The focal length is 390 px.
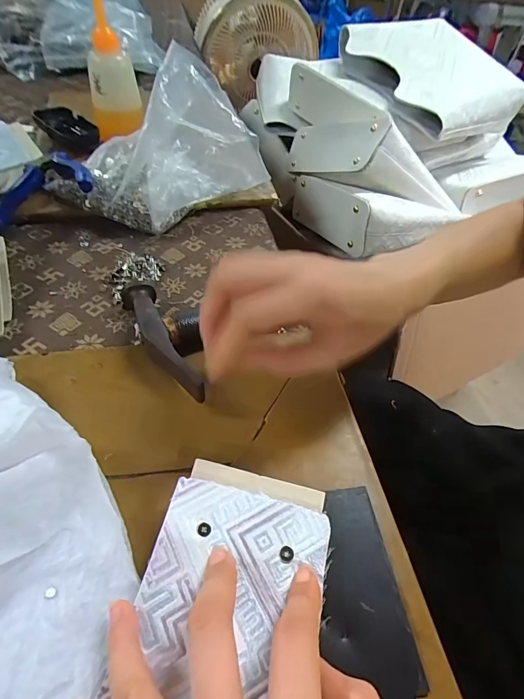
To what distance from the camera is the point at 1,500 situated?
207mm

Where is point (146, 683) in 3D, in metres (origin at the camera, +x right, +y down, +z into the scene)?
(-0.045, 0.131, 0.152)

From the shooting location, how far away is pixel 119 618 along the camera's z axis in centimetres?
18.0

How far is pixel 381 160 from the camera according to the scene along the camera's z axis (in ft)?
1.964

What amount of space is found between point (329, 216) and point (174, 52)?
35.3 centimetres

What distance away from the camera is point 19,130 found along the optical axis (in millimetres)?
413

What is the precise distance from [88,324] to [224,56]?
104.7 cm

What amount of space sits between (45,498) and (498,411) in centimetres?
153.8

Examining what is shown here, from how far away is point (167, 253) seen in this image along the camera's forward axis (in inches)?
16.36

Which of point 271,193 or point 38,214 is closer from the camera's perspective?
point 38,214

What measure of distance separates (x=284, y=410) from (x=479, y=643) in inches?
9.66

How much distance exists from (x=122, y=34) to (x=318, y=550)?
2.694ft

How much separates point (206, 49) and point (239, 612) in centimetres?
124.9

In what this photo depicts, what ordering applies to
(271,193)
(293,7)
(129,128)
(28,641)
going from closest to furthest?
1. (28,641)
2. (271,193)
3. (129,128)
4. (293,7)

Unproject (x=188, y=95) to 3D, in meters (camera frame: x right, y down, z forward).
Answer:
(-0.075, -0.262, 0.400)

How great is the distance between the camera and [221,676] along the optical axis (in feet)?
0.457

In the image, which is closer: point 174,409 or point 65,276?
point 174,409

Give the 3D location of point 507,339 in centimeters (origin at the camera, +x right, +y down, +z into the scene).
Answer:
(60.8, -2.6, 96.4)

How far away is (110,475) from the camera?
24.8 cm

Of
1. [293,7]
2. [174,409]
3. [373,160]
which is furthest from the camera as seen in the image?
[293,7]

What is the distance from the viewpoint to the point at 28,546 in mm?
211

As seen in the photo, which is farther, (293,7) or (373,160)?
(293,7)

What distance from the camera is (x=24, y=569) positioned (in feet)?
0.679
